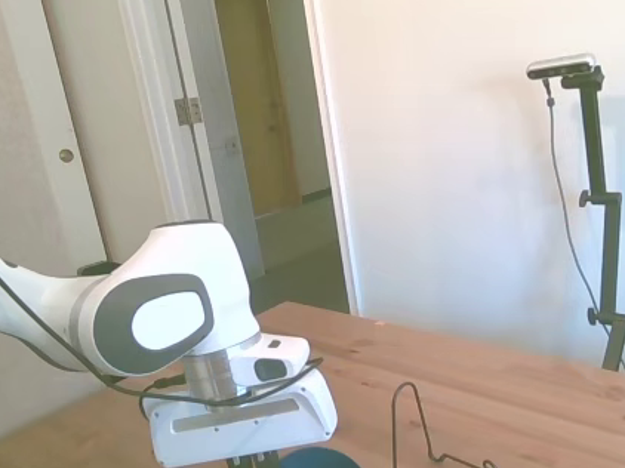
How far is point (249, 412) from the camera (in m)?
0.610
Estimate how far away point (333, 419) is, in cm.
61.1
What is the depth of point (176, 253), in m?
0.553
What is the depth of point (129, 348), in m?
0.493
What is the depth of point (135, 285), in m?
0.507
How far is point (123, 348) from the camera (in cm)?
49.2
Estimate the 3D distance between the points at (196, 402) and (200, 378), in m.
0.047
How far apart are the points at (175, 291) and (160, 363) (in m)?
0.065
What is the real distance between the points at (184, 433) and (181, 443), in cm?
1.3
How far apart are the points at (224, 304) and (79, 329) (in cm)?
13.0
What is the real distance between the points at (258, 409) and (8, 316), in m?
0.252
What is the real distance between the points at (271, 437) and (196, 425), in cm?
8.3
